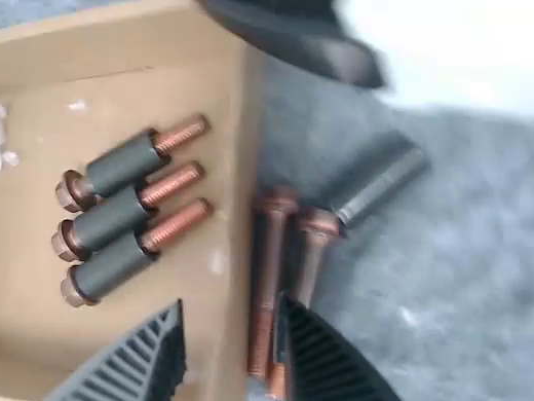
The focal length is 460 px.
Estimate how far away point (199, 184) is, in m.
0.199
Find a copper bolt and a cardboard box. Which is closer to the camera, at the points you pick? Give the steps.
Copper bolt: pixel (277, 205), depth ≈ 17.5 cm
Cardboard box: pixel (87, 77), depth ≈ 22.2 cm
Comparison: 17.5 < 22.2
Closer to the camera: copper bolt
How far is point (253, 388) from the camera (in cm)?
18.9
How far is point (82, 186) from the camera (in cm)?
21.2
